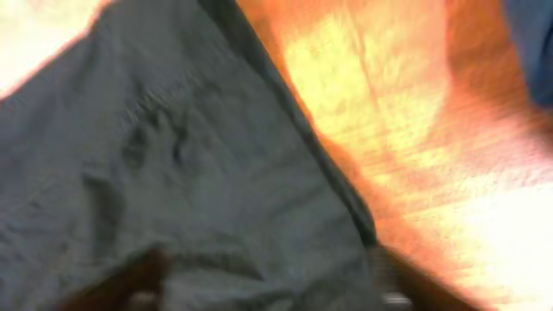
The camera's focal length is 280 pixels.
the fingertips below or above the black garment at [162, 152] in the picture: Below.
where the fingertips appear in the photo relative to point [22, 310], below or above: Above.
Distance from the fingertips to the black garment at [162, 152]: 5 inches.
